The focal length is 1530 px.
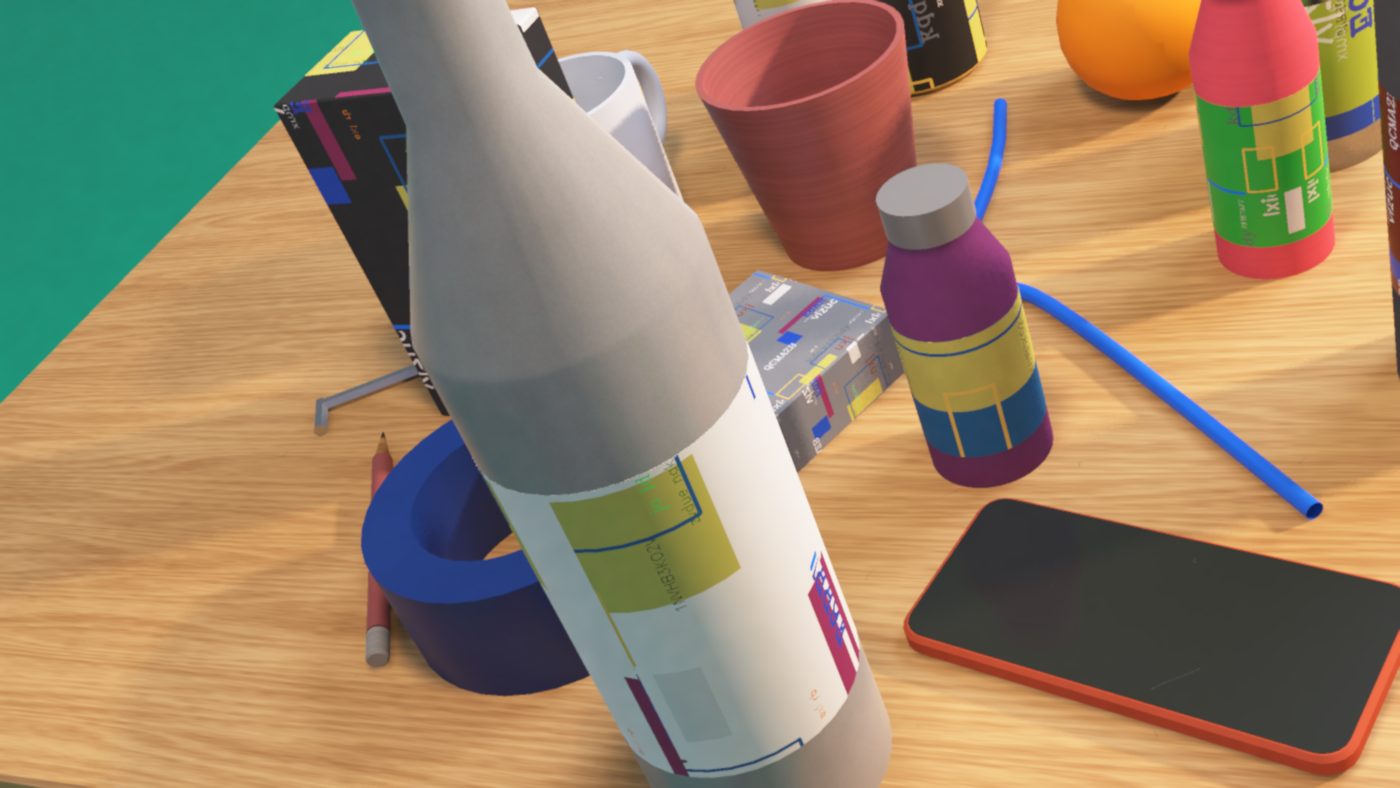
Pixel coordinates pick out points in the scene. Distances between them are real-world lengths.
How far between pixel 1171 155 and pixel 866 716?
1.094 ft

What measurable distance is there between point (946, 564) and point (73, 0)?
4.75m

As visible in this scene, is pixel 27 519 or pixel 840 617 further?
pixel 27 519

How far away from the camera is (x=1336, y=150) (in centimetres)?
61.4

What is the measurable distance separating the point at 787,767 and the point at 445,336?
0.536 feet

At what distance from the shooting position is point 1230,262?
0.59m

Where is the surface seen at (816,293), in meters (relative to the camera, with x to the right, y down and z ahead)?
(0.047, -0.040, 0.616)

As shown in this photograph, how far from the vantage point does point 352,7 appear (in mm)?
3758

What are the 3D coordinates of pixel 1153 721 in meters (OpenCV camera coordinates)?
(0.130, 0.094, 0.441)

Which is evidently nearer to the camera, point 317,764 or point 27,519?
point 317,764

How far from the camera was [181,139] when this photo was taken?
3.43 metres

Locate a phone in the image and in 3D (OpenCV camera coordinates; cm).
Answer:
(1168,631), at (14.0, 7.1, 45.8)

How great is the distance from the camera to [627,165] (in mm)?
353

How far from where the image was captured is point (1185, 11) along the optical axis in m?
0.66

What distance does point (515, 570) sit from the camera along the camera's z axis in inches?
20.20

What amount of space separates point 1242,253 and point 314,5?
142.10 inches

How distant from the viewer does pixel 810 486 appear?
0.57 metres

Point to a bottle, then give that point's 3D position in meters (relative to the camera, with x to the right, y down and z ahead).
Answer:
(961,331), at (0.085, -0.020, 0.501)
